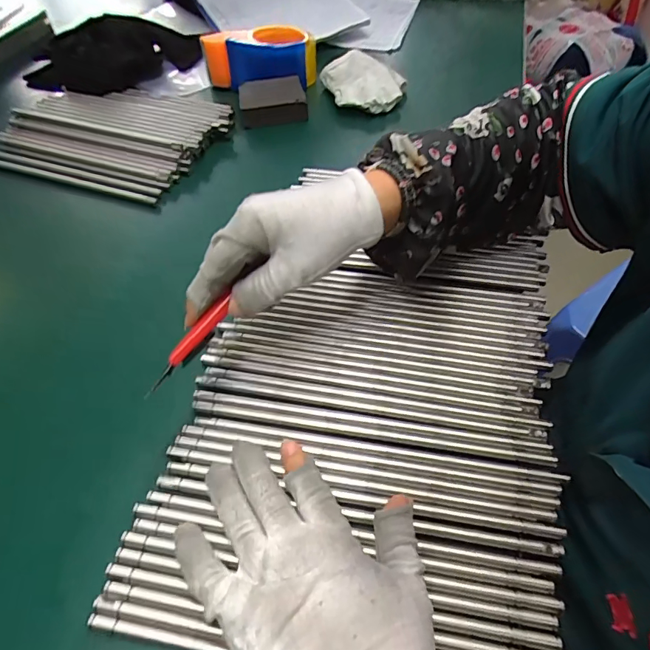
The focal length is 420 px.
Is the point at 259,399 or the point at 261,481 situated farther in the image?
the point at 259,399

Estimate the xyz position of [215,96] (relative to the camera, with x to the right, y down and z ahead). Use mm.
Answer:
(-149, -310, 574)

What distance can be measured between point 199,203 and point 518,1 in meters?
0.688

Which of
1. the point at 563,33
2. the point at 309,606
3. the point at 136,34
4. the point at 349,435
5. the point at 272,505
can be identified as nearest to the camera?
the point at 309,606

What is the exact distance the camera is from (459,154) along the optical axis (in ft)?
0.886

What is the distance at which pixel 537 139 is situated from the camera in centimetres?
28.8

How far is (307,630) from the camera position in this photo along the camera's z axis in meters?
0.201

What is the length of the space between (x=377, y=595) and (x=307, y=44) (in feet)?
1.987

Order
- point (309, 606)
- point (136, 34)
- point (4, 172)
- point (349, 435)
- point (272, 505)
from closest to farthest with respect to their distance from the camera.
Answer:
point (309, 606) < point (272, 505) < point (349, 435) < point (4, 172) < point (136, 34)

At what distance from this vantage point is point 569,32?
118.1 cm

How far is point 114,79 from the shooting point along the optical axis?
599mm

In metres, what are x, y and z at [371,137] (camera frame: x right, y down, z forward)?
(0.059, -0.234, 0.530)

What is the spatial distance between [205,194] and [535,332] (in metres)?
0.351

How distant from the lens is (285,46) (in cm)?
52.4

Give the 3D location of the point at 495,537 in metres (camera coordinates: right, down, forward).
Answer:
(0.099, 0.124, 0.247)

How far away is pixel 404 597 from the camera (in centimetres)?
20.6

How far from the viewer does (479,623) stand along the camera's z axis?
8.79 inches

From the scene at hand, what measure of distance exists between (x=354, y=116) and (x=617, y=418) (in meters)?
0.446

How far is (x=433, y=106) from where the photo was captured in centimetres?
58.7

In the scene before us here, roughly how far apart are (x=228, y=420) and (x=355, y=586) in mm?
134

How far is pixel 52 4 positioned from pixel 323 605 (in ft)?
9.357

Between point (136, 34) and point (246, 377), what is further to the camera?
point (136, 34)

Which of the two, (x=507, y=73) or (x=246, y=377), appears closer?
(x=246, y=377)
